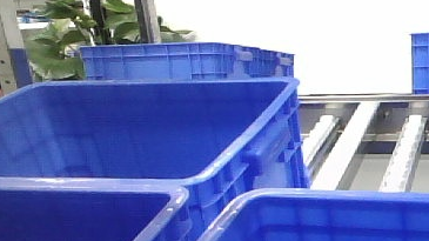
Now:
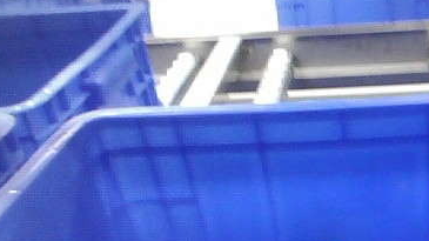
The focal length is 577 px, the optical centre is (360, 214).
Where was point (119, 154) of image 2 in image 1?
[273, 230]
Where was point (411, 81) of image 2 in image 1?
out of view
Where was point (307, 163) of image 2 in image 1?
out of view
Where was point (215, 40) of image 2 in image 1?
[356, 103]
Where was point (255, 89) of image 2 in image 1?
[389, 153]
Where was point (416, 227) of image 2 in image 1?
out of view
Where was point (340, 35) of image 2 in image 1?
out of view
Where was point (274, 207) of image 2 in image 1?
out of view
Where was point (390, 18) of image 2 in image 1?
out of view
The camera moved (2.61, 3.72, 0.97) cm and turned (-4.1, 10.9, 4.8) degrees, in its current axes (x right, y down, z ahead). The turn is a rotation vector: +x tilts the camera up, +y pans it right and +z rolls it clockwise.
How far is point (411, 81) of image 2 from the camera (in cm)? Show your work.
Same point in image 1: out of view, so can't triangulate
Depth by eye ≈ 110.3 cm
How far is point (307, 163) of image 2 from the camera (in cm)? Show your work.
Same point in image 1: out of view, so can't triangulate
Depth by eye ≈ 48.4 cm
